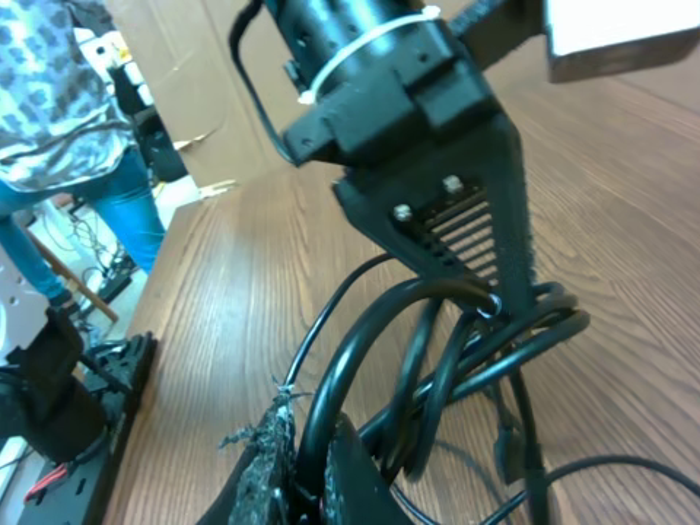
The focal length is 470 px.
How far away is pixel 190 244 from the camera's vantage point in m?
0.772

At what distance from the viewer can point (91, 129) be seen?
1216 millimetres

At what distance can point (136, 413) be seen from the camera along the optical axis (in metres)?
0.491

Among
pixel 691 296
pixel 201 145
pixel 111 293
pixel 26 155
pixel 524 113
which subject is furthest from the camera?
pixel 111 293

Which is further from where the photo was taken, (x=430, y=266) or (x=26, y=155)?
(x=26, y=155)

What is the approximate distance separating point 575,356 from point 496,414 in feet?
0.279

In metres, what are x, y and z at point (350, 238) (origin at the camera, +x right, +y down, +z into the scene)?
(0.000, -0.032, 0.641)

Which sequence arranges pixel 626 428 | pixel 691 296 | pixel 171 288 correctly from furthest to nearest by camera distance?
pixel 171 288 → pixel 691 296 → pixel 626 428

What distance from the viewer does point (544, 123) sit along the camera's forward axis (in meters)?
0.745

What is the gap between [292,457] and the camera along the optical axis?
71 millimetres

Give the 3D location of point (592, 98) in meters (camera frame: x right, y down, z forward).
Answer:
(0.381, -0.258, 0.764)

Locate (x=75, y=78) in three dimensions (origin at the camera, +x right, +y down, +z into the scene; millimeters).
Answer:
(-705, -474, 1160)

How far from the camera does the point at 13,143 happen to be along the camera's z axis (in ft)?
3.730

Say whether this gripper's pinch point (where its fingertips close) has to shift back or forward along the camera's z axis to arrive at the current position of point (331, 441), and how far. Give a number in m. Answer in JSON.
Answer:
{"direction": "back", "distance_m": 0.017}

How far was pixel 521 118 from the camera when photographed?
77.8 cm

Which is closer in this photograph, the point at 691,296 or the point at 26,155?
the point at 691,296

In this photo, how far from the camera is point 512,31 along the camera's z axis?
0.180 m

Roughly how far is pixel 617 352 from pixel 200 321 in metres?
0.450

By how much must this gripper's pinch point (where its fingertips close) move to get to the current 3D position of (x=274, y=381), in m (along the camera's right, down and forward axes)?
(-0.069, 0.085, 0.376)

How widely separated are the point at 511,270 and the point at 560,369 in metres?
0.263

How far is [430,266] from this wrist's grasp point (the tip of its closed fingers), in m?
0.100

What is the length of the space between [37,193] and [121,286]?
1164mm

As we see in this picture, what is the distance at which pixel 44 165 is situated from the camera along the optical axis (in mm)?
1185

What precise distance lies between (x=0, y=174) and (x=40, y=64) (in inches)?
11.93

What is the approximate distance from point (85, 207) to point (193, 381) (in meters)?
2.835

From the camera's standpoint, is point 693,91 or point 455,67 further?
point 693,91

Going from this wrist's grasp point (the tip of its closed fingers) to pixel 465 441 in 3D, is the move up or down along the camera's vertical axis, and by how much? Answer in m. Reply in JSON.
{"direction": "down", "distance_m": 0.102}
